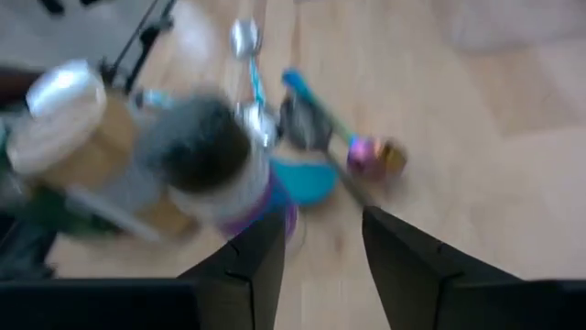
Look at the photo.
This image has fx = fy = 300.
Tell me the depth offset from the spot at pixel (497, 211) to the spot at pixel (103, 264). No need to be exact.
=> It's 7 cm deeper.
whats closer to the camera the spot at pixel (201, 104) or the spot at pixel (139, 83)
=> Pretty sure it's the spot at pixel (201, 104).
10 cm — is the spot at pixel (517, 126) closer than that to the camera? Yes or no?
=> No.
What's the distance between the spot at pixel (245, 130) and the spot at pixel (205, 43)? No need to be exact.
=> approx 32 cm
